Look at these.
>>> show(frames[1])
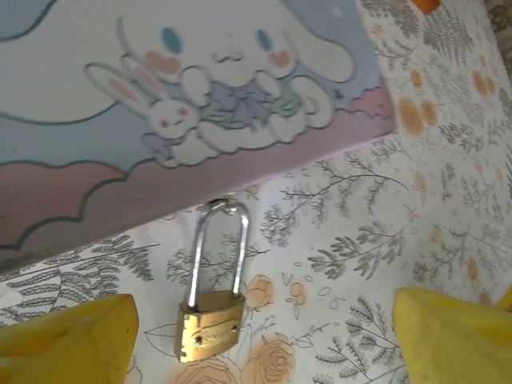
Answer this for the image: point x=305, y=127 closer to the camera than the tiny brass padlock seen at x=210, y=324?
yes
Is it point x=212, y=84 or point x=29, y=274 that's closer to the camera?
point x=212, y=84
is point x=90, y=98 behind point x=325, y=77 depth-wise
no
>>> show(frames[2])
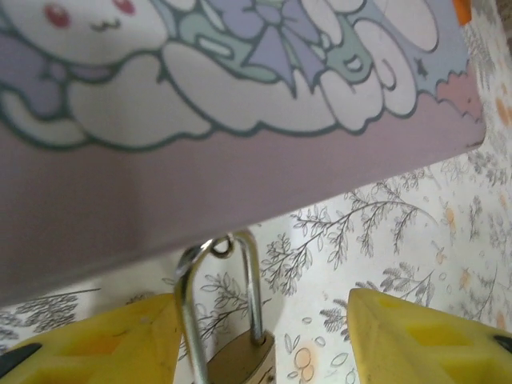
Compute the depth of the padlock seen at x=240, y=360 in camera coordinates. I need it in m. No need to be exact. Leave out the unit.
0.10
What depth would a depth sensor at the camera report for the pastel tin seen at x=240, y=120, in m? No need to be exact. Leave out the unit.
0.04
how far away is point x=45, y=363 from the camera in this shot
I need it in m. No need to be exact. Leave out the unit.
0.06
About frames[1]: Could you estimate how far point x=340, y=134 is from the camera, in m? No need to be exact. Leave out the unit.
0.12
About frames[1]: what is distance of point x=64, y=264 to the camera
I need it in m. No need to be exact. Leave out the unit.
0.12
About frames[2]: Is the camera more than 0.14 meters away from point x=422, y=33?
no
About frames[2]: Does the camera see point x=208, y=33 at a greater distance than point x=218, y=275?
no
